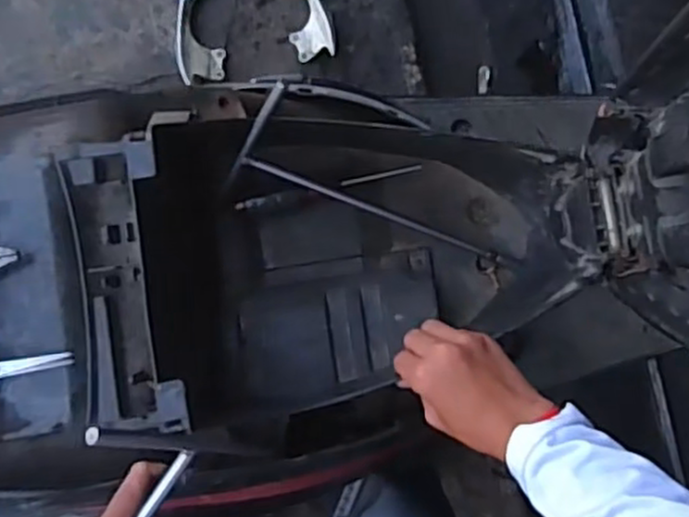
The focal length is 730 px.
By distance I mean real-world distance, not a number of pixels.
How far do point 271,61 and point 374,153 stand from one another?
636 mm

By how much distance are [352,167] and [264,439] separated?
0.27 m

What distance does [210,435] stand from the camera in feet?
2.01

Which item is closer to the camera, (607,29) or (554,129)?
(554,129)

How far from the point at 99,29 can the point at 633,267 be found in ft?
3.34

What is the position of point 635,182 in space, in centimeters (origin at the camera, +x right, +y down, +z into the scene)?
(24.5, -6.3, 59.3)

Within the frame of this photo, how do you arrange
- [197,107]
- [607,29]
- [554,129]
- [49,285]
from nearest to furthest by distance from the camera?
[49,285] < [197,107] < [554,129] < [607,29]

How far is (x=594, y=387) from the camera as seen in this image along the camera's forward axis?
1.31 metres

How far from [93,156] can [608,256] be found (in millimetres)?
425

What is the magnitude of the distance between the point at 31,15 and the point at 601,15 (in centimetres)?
99.3

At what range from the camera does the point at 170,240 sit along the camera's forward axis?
0.63 meters

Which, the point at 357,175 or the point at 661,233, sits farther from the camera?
the point at 357,175

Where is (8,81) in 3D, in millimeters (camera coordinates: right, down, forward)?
(-569, -305, 1284)

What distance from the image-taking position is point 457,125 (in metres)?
0.97

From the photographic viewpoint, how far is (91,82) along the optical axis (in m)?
1.27

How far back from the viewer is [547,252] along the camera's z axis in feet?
2.28

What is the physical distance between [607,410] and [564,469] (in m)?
0.90

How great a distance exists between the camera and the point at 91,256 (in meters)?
0.57

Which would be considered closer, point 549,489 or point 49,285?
point 549,489

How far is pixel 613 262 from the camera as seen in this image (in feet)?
1.98

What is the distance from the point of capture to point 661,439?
1265mm

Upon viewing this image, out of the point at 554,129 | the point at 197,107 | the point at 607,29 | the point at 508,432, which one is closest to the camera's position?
the point at 508,432

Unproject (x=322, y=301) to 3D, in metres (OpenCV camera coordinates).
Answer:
(-0.019, 0.040, 0.698)
